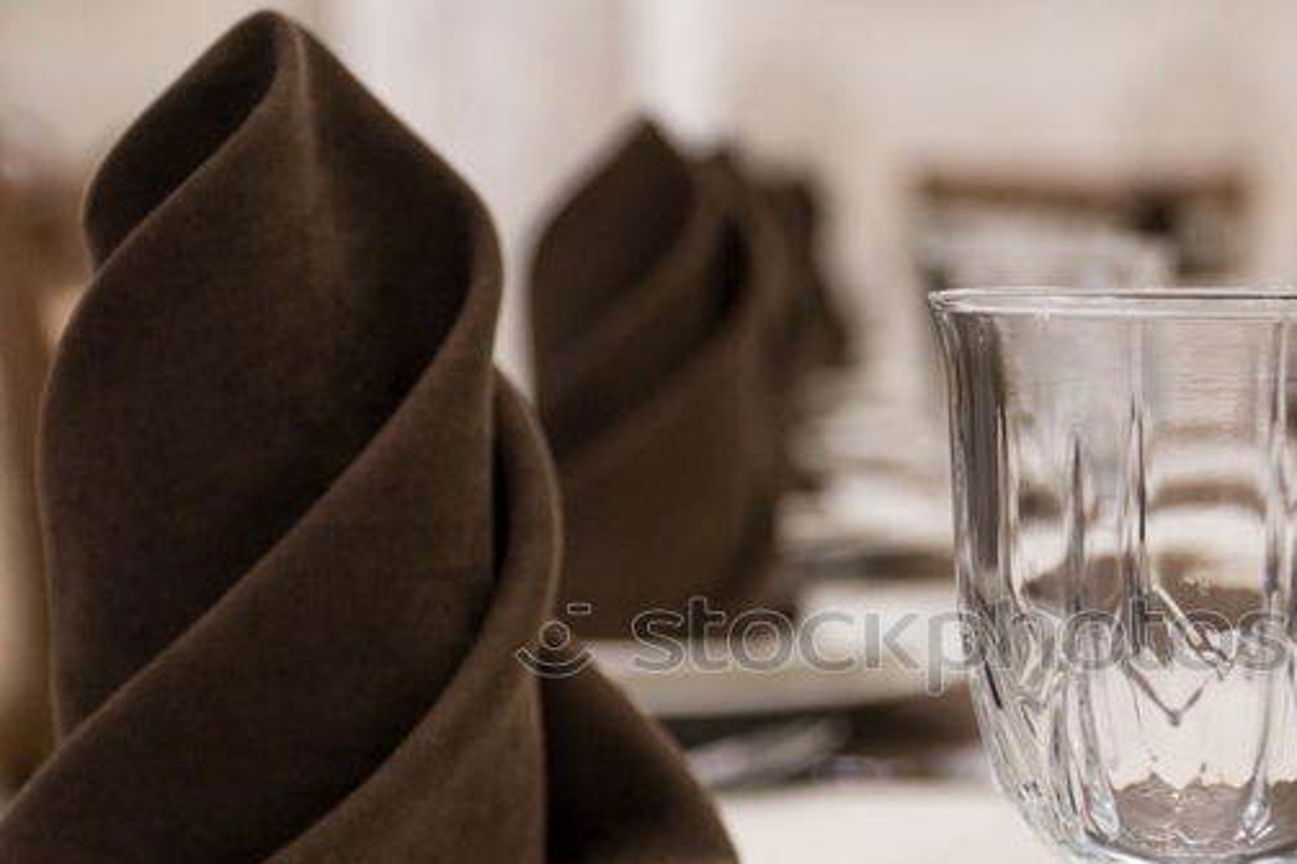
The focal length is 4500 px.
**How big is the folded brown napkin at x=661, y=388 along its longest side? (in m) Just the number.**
0.15

